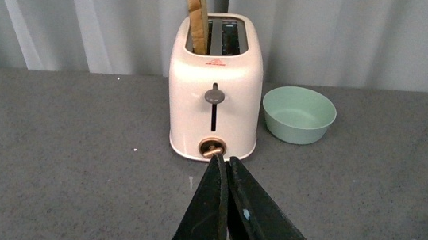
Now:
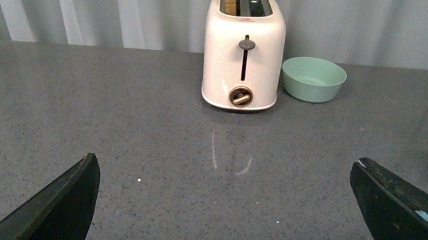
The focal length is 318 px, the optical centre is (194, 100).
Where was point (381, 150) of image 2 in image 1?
[376, 212]
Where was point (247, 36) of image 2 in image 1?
[215, 84]
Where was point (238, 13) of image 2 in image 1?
[208, 47]
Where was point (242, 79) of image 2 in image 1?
[213, 130]
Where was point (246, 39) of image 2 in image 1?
[214, 88]
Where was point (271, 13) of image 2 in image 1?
[246, 48]
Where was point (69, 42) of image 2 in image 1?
[28, 67]
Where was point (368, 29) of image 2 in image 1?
[361, 49]
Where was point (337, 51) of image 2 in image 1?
[326, 73]
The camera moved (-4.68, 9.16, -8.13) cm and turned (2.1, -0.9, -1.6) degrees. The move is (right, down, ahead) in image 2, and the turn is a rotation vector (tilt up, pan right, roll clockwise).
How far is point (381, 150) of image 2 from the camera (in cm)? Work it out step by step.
Match in image 1: (376, 212)
Lens distortion: small
Corrected for the turn = (376, 212) rotated by (-2.1, 0.9, 1.6) degrees = (382, 232)
Parallax in y = 232 − 150 = 82 px
Pixels from centre = 232 − 100 = 132 px
Depth = (focal length × move down − pixels from centre × move ahead) / parallax = (318 × 9.16 − 132 × (-8.13)) / 82 = (2912.88 − (-1073.16)) / 82 = 3986.04 / 82 = 48.6 cm
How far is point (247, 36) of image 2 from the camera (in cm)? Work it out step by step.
Match in image 1: (215, 84)
Lens distortion: small
Corrected for the turn = (215, 84) rotated by (-2.1, 0.9, 1.6) degrees = (220, 96)
Parallax in y = 96 − 36 = 60 px
Pixels from centre = 96 − 100 = -4 px
Depth = (focal length × move down − pixels from centre × move ahead) / parallax = (318 × 9.16 − (-4) × (-8.13)) / 60 = (2912.88 − 32.52) / 60 = 2880.36 / 60 = 48.0 cm
